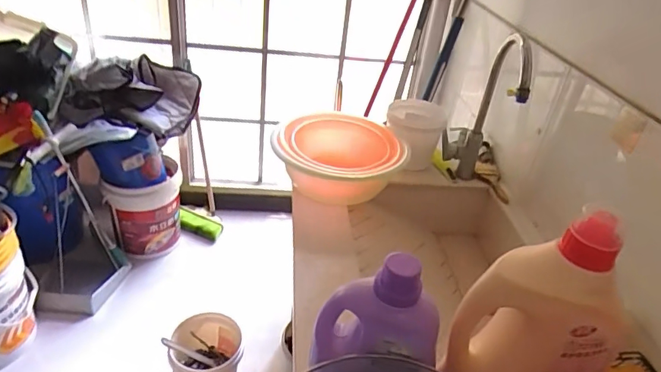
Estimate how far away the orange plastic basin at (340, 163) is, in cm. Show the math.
Opposite edges: (271, 133), (405, 163)
True size: about 34.2 cm
Size in the image = sqrt((405 - 271)^2 + (163 - 133)^2) = 137 px
Focal length: about 470 px
Distance from the camera = focal length * true size / size in the image = 470 * 34.2 / 137 = 117.3 cm
